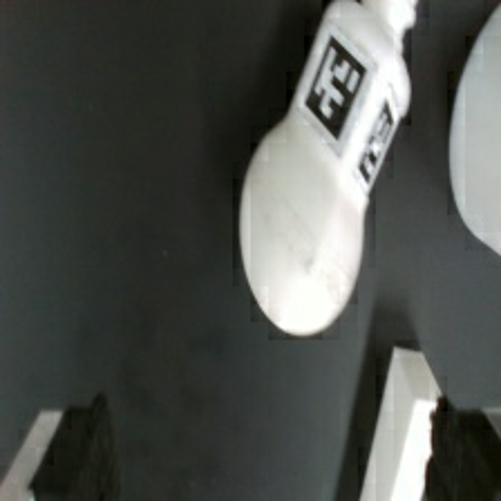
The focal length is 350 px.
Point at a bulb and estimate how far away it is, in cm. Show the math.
Location: (314, 202)
Edge pixels: (263, 139), (376, 174)
Size in the image = sqrt((376 - 263)^2 + (174 - 139)^2) = 118 px
True size: about 5.5 cm
Distance from the camera = focal length * true size / size in the image = 350 * 5.5 / 118 = 16.3 cm
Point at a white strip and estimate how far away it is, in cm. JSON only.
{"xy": [410, 414], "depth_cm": 21.8}
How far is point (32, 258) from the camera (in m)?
0.206
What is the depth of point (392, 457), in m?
0.235
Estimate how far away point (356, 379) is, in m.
0.244
